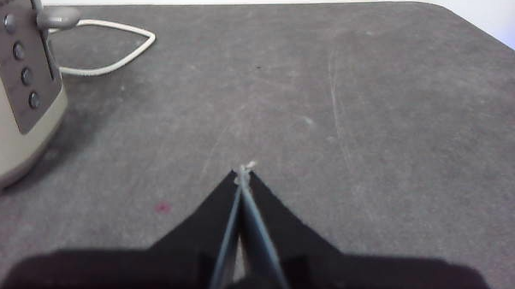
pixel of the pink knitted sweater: pink knitted sweater not visible
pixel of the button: x=10, y=23
